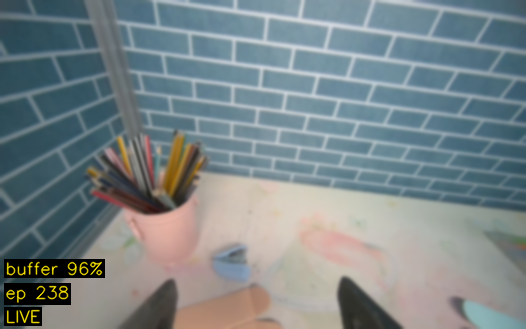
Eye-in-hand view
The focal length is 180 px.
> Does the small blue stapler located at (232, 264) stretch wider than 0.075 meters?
No.
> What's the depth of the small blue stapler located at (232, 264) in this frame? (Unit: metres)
0.298 meters.
